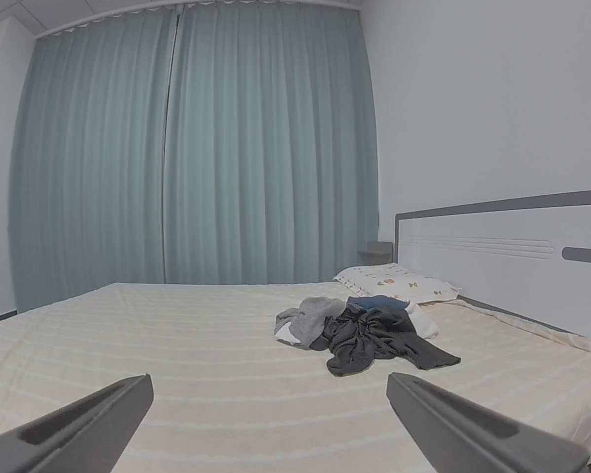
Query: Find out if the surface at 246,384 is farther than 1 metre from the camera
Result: nope
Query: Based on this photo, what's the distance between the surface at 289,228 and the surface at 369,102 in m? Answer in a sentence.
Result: The segment joining the surface at 289,228 and the surface at 369,102 has a length of 1.29 metres.
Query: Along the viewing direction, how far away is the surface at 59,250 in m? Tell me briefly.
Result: The depth at the surface at 59,250 is 1.61 metres.
